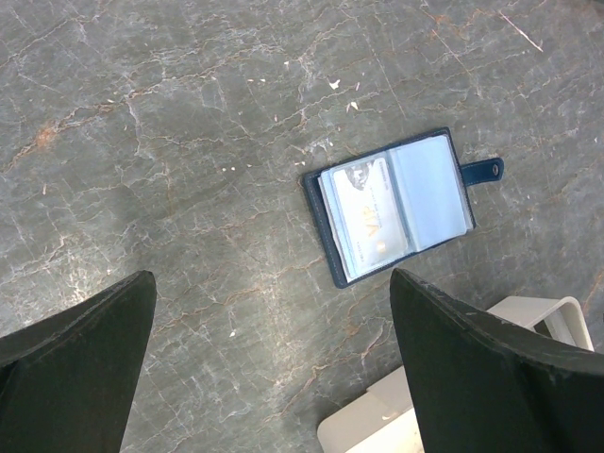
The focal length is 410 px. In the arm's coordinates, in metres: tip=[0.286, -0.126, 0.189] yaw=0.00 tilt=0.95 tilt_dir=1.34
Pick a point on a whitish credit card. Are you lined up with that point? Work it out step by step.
Whitish credit card: at (377, 236)
Where the gripper would land if it went straight down: (203, 258)
Error right in the picture ≈ 0.149 m
Error up in the picture ≈ 0.016 m
Picture right, in the arm's axes = (cos(yaw), sin(yaw)) = (cos(0.00), sin(0.00)) = (1.000, 0.000)
Picture up, in the arm's axes = (-sin(yaw), cos(yaw)) = (0.000, 1.000)
Move = error right × picture right + error up × picture up = 0.149 × (1.000, 0.000) + 0.016 × (0.000, 1.000) = (0.149, 0.016) m
Goal = tip + move = (0.286, -0.126) + (0.149, 0.016) = (0.435, -0.110) m
Distance to move = √(0.149² + 0.016²) = 0.150 m
Lined up (within 0.02 m)? 0.150 ≥ 0.02, so no
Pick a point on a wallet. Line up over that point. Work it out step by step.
Wallet: at (388, 198)
Where the gripper would land if it went straight down: (203, 258)
Error right in the picture ≈ 0.160 m
Error up in the picture ≈ 0.049 m
Picture right, in the arm's axes = (cos(yaw), sin(yaw)) = (cos(0.00), sin(0.00)) = (1.000, 0.000)
Picture up, in the arm's axes = (-sin(yaw), cos(yaw)) = (0.000, 1.000)
Move = error right × picture right + error up × picture up = 0.160 × (1.000, 0.000) + 0.049 × (0.000, 1.000) = (0.160, 0.049) m
Goal = tip + move = (0.286, -0.126) + (0.160, 0.049) = (0.446, -0.077) m
Distance to move = √(0.160² + 0.049²) = 0.167 m
Lined up to begin with (within 0.02 m)? 0.167 ≥ 0.02, so no
